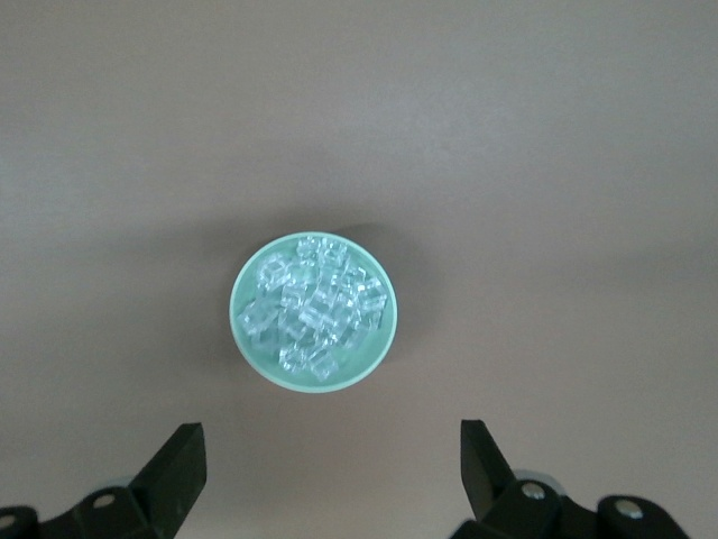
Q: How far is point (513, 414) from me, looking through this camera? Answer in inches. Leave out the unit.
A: 16.8
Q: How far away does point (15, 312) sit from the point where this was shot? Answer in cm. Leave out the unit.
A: 39.9
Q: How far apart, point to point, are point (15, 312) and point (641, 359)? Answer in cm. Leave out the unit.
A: 59.4
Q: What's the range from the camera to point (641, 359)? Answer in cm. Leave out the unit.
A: 41.6
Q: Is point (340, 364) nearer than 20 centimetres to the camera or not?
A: nope
